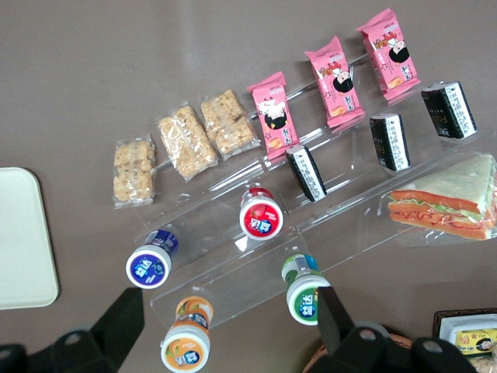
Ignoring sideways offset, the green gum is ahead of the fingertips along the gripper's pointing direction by 16.7 centimeters.
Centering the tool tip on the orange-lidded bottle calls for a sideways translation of 6.5 centimeters left.
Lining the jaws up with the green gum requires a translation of 6.6 centimeters right and 8.5 centimeters down.
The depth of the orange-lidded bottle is 33.7 centimeters.
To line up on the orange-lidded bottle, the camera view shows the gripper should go down.
